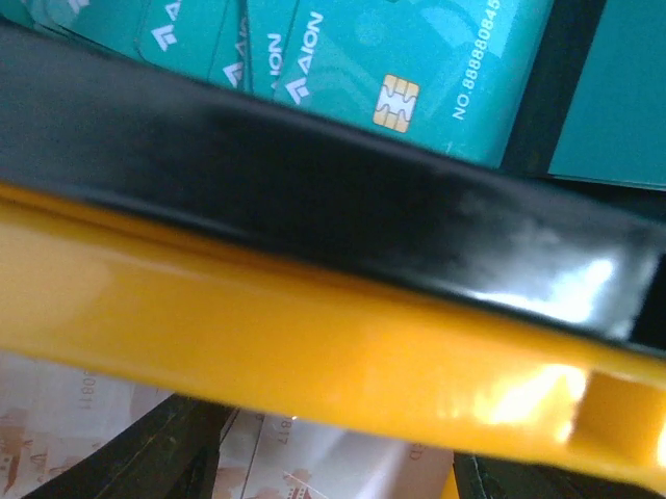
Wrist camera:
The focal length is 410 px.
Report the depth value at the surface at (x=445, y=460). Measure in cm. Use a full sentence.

The picture puts the surface at (x=445, y=460) at a depth of 10.7 centimetres.

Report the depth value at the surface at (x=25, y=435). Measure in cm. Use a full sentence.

The picture puts the surface at (x=25, y=435) at a depth of 9.6 centimetres.

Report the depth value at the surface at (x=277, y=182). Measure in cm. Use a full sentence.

The picture puts the surface at (x=277, y=182) at a depth of 2.6 centimetres.

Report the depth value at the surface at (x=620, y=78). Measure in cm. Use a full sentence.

The picture puts the surface at (x=620, y=78) at a depth of 7.6 centimetres.

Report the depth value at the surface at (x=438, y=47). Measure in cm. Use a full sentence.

The picture puts the surface at (x=438, y=47) at a depth of 8.9 centimetres.

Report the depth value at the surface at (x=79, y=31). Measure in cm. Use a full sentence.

The picture puts the surface at (x=79, y=31) at a depth of 8.2 centimetres.

